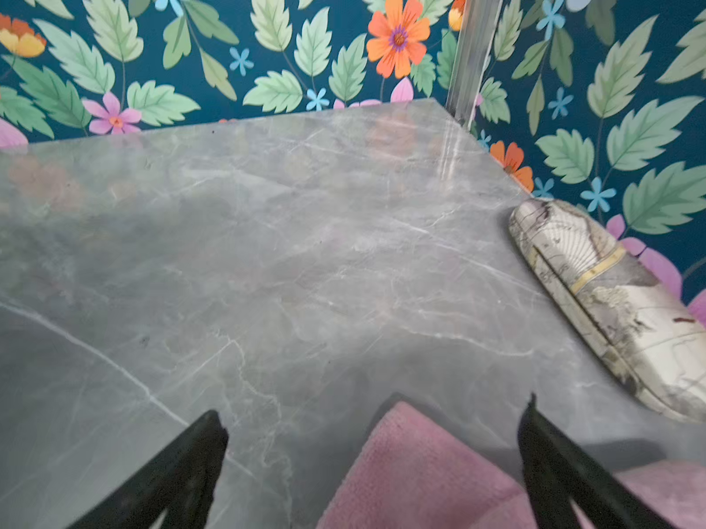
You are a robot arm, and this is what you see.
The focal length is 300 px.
Operator: How far does the camera sit from the pink cloth at (x=419, y=476)? Use meters.
Robot: about 0.149 m
Operator: What is the Euclidean distance between the point at (x=437, y=379) and the pink cloth at (x=419, y=476)? Use meters.
Robot: about 0.049 m
Operator: Quick sanity check: the point at (x=626, y=385) more than 0.09 m out from the camera? (yes/no)
Robot: yes
